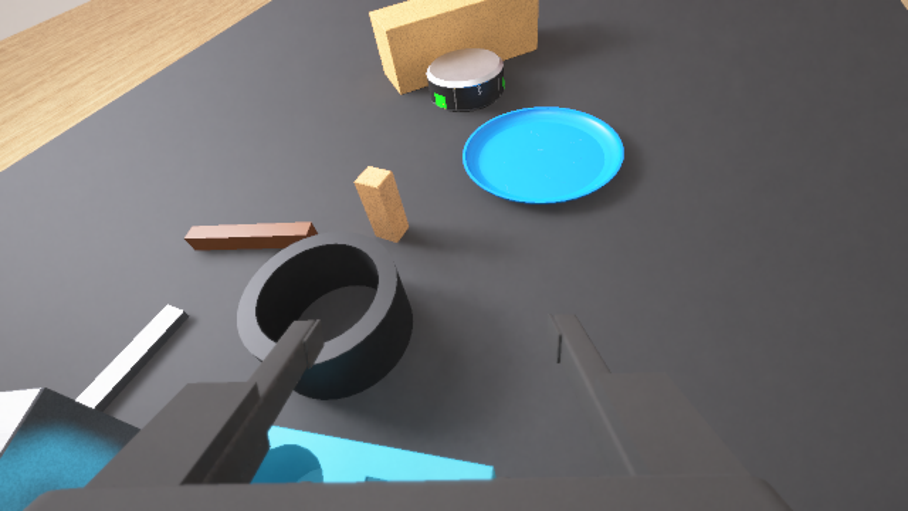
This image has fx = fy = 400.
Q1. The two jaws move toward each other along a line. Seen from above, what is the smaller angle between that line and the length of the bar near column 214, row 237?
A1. 5 deg

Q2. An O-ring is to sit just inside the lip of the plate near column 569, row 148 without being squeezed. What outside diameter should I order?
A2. 0.14 m

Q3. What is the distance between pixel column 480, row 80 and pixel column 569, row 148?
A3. 0.12 m

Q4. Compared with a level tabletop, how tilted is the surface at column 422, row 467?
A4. 0 deg

